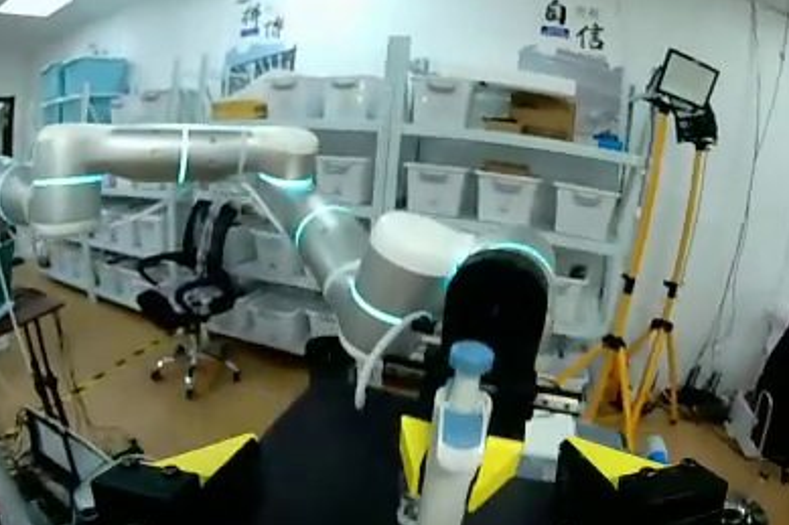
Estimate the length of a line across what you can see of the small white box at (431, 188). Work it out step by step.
Actual size ≈ 24.9 cm
Opposite edges: (408, 186), (462, 192)
Size in pixels = √((462 − 408)² + (192 − 186)²) = 54 px
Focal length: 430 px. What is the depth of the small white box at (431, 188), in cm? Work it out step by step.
Depth = focal length × actual size ÷ size in pixels = 430 × 24.9 ÷ 54 = 198.3 cm
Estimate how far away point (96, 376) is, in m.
1.95
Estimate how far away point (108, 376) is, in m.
1.98
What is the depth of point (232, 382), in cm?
214.2
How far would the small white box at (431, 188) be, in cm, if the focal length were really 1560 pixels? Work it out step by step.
Depth = focal length × actual size ÷ size in pixels = 1560 × 24.9 ÷ 54 = 719.3 cm
